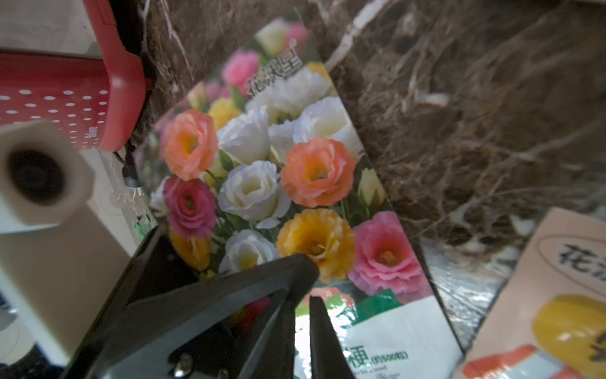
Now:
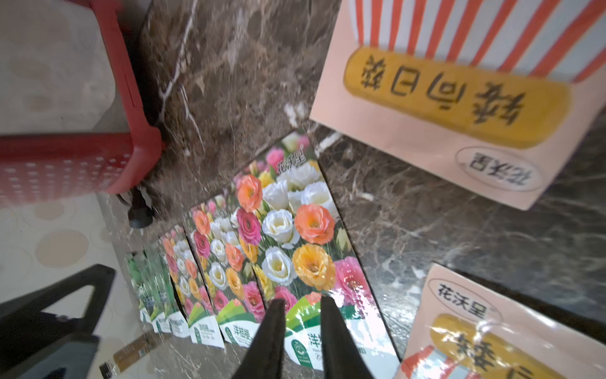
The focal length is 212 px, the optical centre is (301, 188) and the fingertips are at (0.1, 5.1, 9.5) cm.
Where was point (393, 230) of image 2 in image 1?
[482, 153]
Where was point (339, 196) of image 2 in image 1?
[383, 108]
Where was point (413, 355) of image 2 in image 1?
[489, 356]
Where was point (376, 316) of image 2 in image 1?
[426, 297]
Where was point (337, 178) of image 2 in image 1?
[381, 76]
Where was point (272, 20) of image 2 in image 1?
out of view
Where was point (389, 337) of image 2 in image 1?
[447, 322]
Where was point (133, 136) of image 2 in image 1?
[106, 64]
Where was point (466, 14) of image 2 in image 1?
out of view
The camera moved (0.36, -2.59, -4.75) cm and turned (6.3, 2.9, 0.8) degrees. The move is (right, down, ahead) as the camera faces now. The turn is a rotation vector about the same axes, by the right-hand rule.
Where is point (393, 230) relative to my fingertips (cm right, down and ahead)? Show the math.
In image 1: (482, 153)
Lens distortion: small
Corrected for the turn = (482, 153) rotated by (-6.3, -2.9, -0.8) degrees = (462, 175)
Shift in x = 462 - 393 = 69 px
Pixels from centre = 462 - 301 = 161 px
Depth = (focal length * move right - pixels from centre * move ahead) / shift = (212 * 0.36 - 161 * (-4.75)) / 69 = (76.32 - (-764.75)) / 69 = 841.07 / 69 = 12.2 cm
Right of the camera ≈ 5.3 cm
Down from the camera ≈ 2.2 cm
From the fingertips = (right, down, depth) - fingertips = (5.3, 2.2, 12.2) - (0.1, 5.1, 9.5) = (5.2, -2.9, 2.7) cm
Would the fingertips close on that exact spot? no
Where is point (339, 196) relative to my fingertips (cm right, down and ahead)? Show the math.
In image 1: (383, 108)
Lens distortion: small
Corrected for the turn = (383, 108) rotated by (-6.3, -2.9, -0.8) degrees = (367, 134)
Shift in y = 134 - 196 = -62 px
Pixels from centre = 134 - 188 = -54 px
Depth = (focal length * move down - pixels from centre * move ahead) / shift = (212 * (-2.59) - (-54) * (-4.75)) / (-62) = (-549.08 - 256.5) / (-62) = -805.58 / (-62) = 13.0 cm
Right of the camera = (x - centre x) * depth / focal length = (339 - 301) * 13.0 / 212 = 2.3 cm
Down from the camera = (y - centre y) * depth / focal length = (196 - 188) * 13.0 / 212 = 0.5 cm
From the fingertips = (right, down, depth) - fingertips = (2.3, 0.5, 13.0) - (0.1, 5.1, 9.5) = (2.2, -4.6, 3.5) cm
Would the fingertips close on that exact spot? no
